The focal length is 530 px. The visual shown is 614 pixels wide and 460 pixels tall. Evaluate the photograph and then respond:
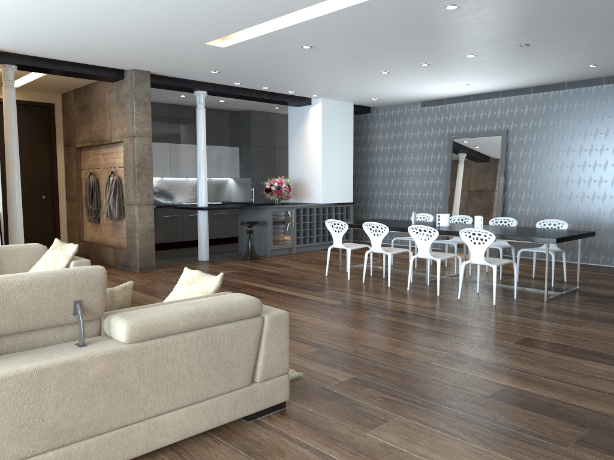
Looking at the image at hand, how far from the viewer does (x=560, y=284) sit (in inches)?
276

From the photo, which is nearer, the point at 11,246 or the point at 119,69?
the point at 11,246

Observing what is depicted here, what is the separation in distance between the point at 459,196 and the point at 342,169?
2.39m

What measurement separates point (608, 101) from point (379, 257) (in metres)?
4.34

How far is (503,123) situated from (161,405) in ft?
28.5

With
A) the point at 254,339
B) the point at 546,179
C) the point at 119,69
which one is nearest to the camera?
the point at 254,339

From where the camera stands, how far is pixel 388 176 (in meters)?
11.6

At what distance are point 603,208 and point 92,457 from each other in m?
8.48

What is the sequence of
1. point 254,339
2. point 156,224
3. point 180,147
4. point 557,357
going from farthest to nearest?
1. point 180,147
2. point 156,224
3. point 557,357
4. point 254,339

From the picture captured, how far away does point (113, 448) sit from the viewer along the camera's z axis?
2.41 meters

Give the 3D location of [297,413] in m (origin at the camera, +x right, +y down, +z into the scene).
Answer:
(-0.06, 1.06, 3.08)

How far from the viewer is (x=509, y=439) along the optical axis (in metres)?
2.76

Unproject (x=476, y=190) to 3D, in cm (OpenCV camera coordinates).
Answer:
(317, -74, 996)

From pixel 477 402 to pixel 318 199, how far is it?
24.9 feet

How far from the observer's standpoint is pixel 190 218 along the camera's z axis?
11.1m

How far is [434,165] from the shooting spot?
1071 cm

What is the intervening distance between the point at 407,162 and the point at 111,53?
6430 millimetres

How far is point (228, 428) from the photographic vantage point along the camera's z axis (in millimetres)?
2896

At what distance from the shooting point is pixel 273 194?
10.1m

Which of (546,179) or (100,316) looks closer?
(100,316)

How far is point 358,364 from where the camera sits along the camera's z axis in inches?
154

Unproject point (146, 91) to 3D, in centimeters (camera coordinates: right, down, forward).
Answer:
(-238, -205, 786)

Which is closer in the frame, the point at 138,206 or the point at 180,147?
the point at 138,206
